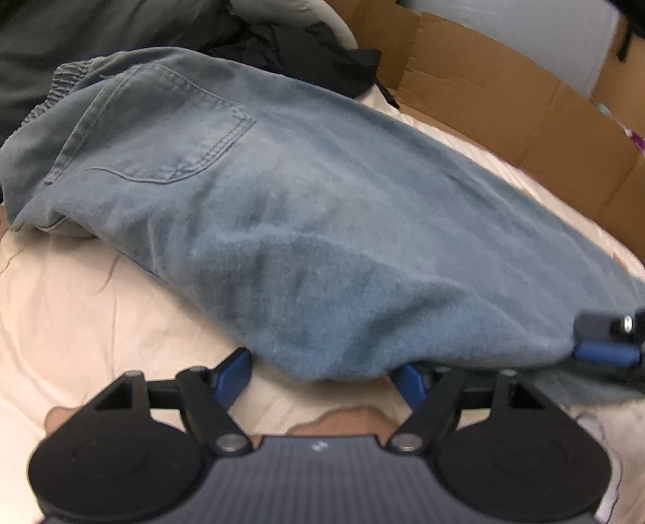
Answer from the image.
Compute the norm of the vector from the spot at (121, 259) to the spot at (175, 120).
(A) 1.2 inches
(B) 2.6 inches
(C) 5.7 inches
(D) 12.3 inches
C
camera to the spot at (264, 182) distance pls
(A) 4.8 inches
(B) 7.7 inches
B
Camera-wise, the spot at (471, 196) or the spot at (121, 259), which is closer?
(A) the spot at (121, 259)
(B) the spot at (471, 196)
A
Of the spot at (555, 170) and the spot at (175, 120), which is a longer way from the camera?
(A) the spot at (175, 120)
(B) the spot at (555, 170)
B
I want the one farther from the camera, the spot at (136, 402) or the spot at (502, 255).
(A) the spot at (502, 255)
(B) the spot at (136, 402)
A
